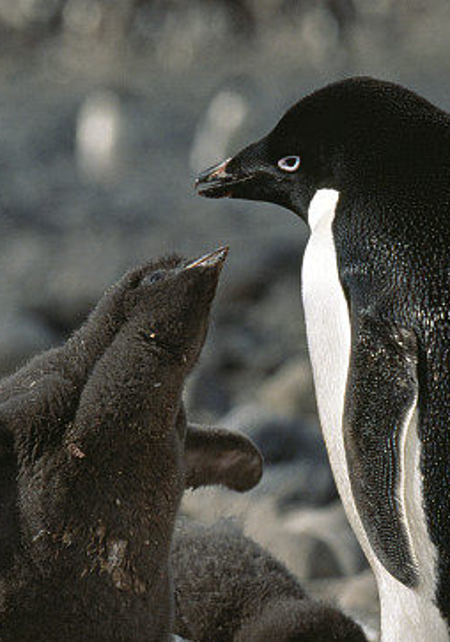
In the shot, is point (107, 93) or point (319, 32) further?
point (319, 32)

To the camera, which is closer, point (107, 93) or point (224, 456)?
point (224, 456)

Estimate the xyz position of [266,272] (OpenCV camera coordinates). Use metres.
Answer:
(0.27, -0.32, 22.37)

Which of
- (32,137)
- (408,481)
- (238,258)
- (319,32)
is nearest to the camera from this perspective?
(408,481)

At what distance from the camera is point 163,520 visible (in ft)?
22.4

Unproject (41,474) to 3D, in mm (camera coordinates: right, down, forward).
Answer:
(-357, 298, 6649)

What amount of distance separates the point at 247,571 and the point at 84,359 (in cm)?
143

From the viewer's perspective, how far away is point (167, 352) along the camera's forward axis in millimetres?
6753

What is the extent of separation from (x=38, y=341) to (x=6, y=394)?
10.6m

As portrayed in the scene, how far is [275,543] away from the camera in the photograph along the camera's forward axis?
10812 millimetres

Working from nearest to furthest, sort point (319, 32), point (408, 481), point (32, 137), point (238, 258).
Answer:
point (408, 481) < point (238, 258) < point (32, 137) < point (319, 32)

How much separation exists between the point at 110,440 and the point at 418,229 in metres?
0.84

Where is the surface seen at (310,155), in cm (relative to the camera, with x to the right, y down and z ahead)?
(19, -37, 762)

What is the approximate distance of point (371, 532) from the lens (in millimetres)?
7178

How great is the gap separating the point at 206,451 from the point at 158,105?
43.9m

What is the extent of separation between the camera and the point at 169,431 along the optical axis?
270 inches

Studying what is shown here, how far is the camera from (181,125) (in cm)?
4832

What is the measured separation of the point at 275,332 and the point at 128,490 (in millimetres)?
13131

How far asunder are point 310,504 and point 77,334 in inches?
204

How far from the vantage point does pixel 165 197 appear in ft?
111

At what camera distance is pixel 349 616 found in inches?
335

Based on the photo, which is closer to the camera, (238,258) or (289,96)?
(238,258)

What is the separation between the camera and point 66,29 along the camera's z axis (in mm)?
67980
